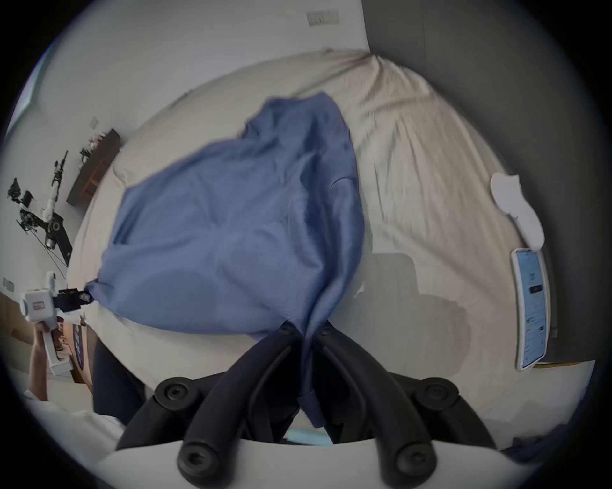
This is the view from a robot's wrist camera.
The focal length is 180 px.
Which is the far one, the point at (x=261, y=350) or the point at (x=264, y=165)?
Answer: point at (x=264, y=165)
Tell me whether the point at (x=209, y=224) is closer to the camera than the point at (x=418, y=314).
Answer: no
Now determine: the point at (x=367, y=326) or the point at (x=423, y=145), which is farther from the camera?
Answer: point at (x=423, y=145)
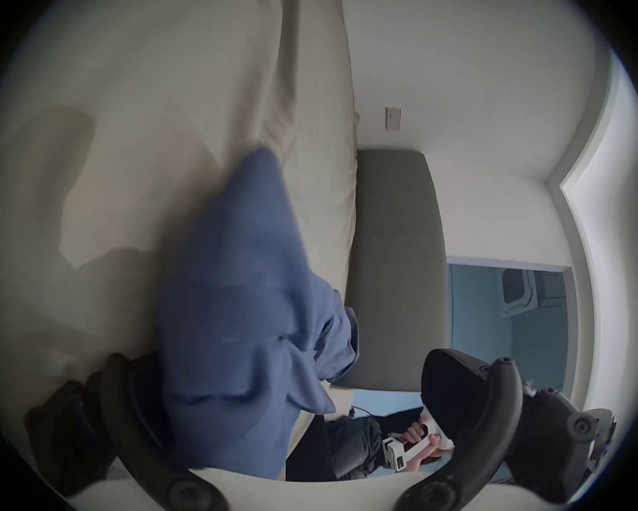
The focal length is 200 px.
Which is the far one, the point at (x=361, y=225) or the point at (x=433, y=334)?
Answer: point at (x=361, y=225)
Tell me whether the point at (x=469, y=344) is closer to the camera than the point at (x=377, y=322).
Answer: no
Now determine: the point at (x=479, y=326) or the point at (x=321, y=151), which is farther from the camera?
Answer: point at (x=479, y=326)
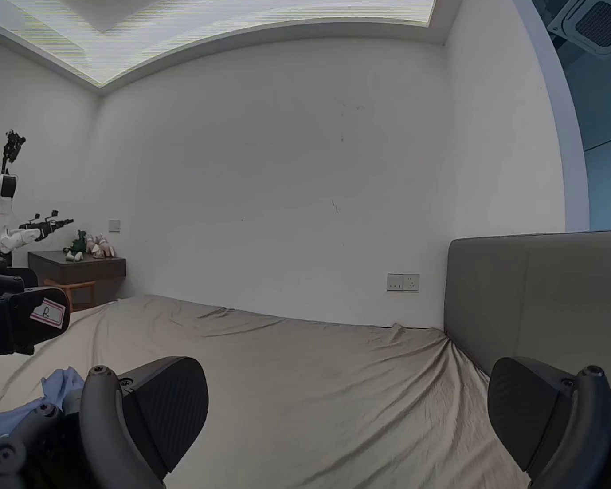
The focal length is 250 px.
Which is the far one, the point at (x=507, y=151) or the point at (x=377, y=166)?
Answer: point at (x=377, y=166)
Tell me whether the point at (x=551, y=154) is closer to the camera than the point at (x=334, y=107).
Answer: yes
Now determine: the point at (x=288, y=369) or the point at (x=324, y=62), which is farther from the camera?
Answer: point at (x=324, y=62)
